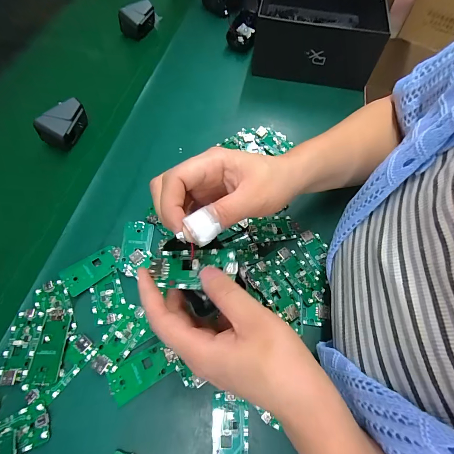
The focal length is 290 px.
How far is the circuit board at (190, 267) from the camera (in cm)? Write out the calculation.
Edge pixels: (149, 271), (238, 268)
Physical size: about 6.6 cm
Apparent size = sqrt((238 - 149)^2 + (271 - 268)^2) = 89 px
Distance = focal length * physical size / apparent size = 290 * 6.6 / 89 = 21.5 cm
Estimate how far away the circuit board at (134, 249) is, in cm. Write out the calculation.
Edge pixels: (141, 221), (133, 277)
Physical size: about 6.3 cm
Apparent size = sqrt((141 - 133)^2 + (277 - 221)^2) = 57 px
Distance = focal length * physical size / apparent size = 290 * 6.3 / 57 = 32.1 cm
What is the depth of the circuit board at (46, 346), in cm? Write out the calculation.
Edge pixels: (61, 312), (39, 387)
Physical size: about 7.3 cm
Apparent size = sqrt((61 - 39)^2 + (387 - 312)^2) = 78 px
Distance = focal length * physical size / apparent size = 290 * 7.3 / 78 = 27.1 cm
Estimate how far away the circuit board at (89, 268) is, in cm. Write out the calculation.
Edge pixels: (63, 283), (120, 248)
Physical size: about 7.1 cm
Apparent size = sqrt((120 - 63)^2 + (283 - 248)^2) = 67 px
Distance = focal length * physical size / apparent size = 290 * 7.1 / 67 = 30.7 cm
